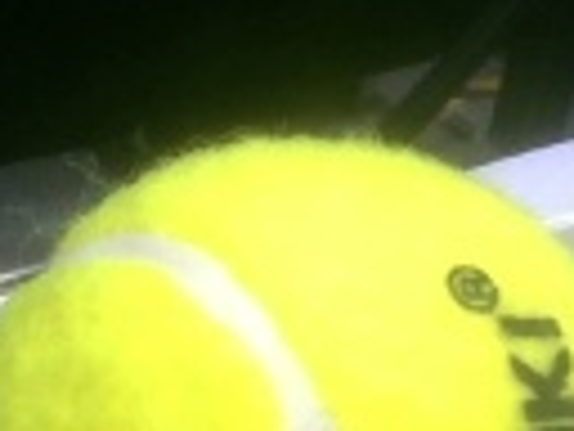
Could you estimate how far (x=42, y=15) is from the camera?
1058mm

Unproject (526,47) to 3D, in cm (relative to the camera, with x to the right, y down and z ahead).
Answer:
(33.6, -23.5, 143.8)

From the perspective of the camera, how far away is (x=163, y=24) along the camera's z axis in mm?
1144

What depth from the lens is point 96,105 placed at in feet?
3.849

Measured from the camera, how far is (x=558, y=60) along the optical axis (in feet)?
4.634

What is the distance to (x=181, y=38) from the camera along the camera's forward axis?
117.2 cm

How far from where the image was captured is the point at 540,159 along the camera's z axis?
372 millimetres

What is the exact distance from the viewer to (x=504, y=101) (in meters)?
1.514

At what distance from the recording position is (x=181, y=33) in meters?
1.165

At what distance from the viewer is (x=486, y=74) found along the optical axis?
5.300 ft
